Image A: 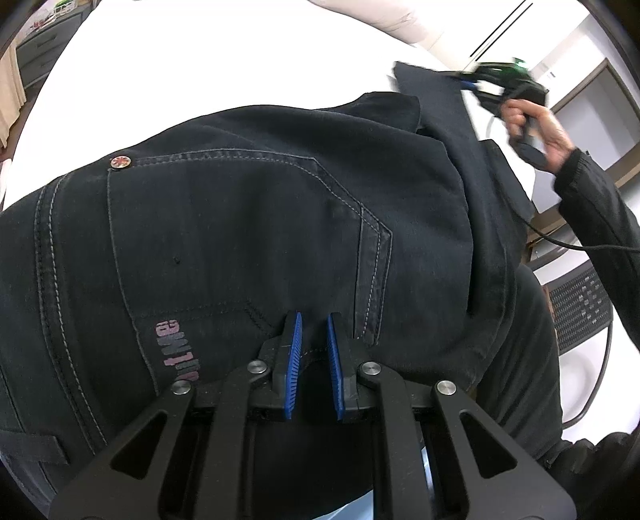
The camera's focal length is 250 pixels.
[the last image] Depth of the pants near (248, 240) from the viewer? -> 107 millimetres
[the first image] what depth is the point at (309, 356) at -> 113 millimetres
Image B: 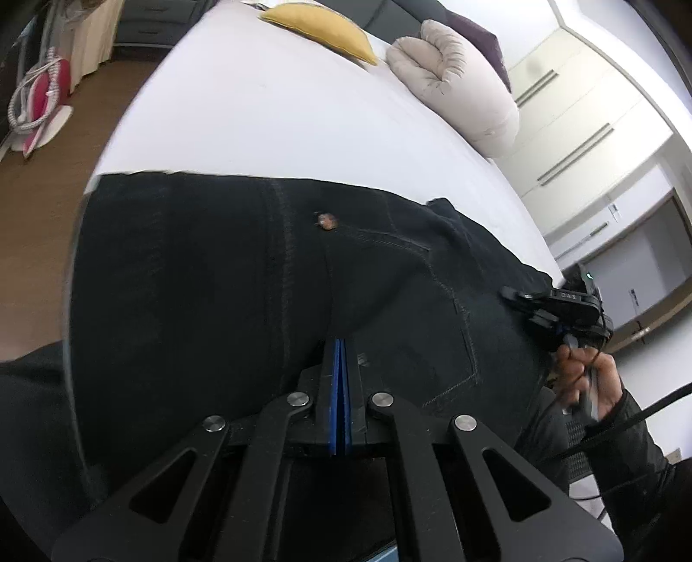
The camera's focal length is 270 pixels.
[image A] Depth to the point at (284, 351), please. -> 88 millimetres
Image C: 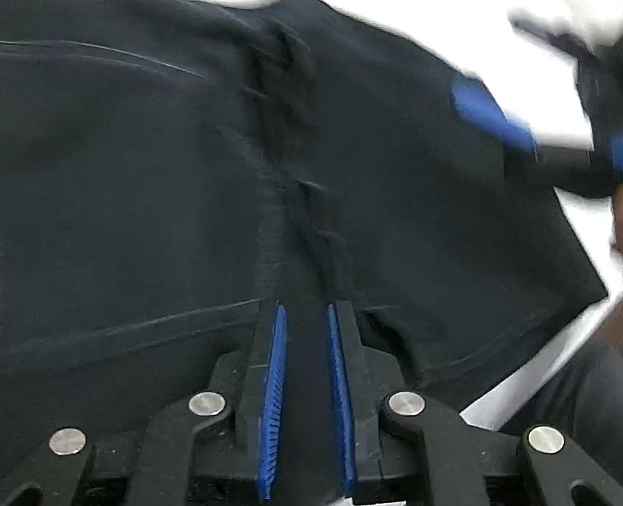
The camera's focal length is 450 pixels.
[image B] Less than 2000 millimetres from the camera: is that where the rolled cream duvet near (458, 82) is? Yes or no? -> yes
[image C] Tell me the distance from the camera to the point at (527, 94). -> 549 millimetres
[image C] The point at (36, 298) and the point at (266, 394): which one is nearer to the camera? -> the point at (266, 394)
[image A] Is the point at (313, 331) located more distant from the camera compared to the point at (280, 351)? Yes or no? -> yes
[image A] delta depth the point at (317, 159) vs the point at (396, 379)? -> 63 millimetres
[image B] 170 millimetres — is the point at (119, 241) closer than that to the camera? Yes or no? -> yes
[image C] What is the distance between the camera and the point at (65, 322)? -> 136 millimetres
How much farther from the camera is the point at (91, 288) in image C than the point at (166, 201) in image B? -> 32 millimetres
